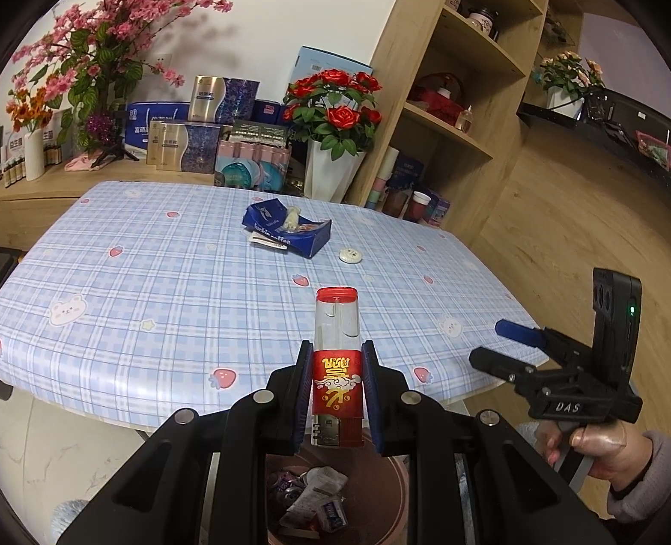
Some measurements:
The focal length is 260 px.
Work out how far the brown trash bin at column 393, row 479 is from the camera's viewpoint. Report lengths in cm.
Roughly 34.3 centimetres from the viewpoint.
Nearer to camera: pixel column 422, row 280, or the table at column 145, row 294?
Should be the table at column 145, row 294.
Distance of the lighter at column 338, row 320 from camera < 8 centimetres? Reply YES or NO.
NO
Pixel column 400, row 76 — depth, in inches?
About 23.4 inches from the camera.
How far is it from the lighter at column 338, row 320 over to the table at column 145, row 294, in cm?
Looks like 29.9 centimetres.
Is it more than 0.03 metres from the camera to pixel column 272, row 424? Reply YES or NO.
YES
